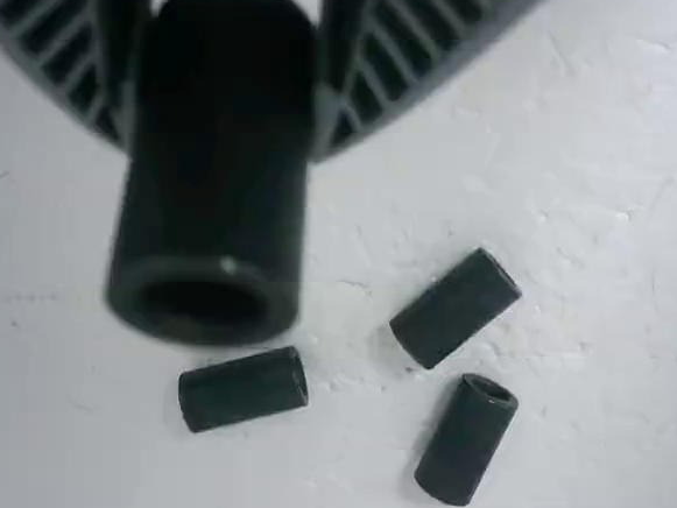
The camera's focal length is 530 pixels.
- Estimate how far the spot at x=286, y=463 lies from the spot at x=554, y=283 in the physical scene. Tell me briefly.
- 0.168 m or so.
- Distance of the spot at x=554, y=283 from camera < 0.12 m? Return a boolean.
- False
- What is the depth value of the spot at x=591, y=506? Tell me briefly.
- About 0.259 m.
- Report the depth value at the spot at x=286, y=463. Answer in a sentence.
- I'd say 0.273 m.
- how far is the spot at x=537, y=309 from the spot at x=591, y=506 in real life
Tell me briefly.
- About 0.096 m apart.
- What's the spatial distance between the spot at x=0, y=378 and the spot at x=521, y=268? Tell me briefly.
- Estimated: 0.287 m.
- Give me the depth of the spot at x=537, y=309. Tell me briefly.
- Approximately 0.283 m.
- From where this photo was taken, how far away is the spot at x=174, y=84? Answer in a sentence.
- The camera is 0.062 m from the spot at x=174, y=84.
